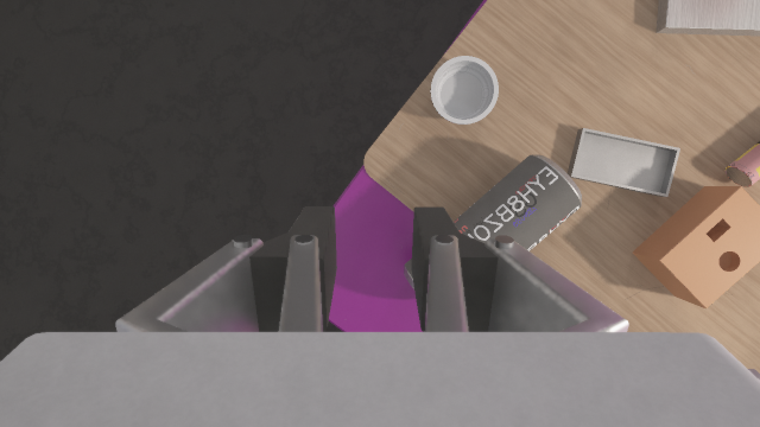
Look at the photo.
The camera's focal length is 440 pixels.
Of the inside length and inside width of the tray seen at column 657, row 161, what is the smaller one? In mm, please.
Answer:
34 mm
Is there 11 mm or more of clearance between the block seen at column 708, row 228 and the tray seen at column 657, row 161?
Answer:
yes
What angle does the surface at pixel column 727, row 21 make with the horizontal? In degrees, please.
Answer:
1 degree
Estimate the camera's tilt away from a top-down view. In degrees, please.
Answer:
4 degrees
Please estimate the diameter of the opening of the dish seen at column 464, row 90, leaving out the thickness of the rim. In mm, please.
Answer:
44 mm
